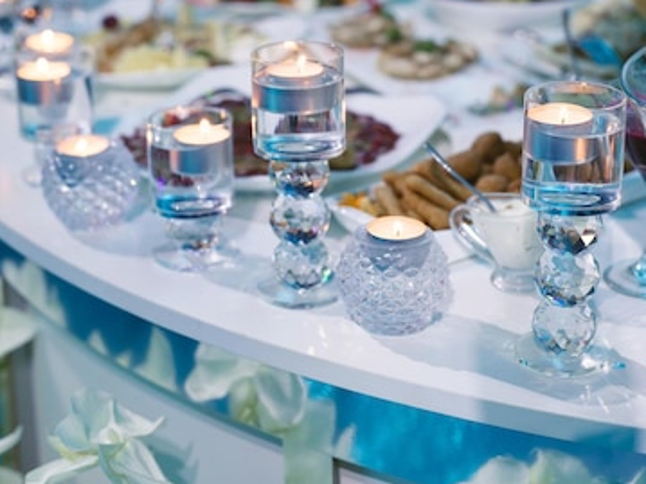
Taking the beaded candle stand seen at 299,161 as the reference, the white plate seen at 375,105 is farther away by 0.4 metres.
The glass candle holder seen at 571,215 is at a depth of 1.5 metres.
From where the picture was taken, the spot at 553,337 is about 1.6 metres away.
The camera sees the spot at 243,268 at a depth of 1.7 metres.
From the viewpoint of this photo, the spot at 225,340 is 1.6 metres away.
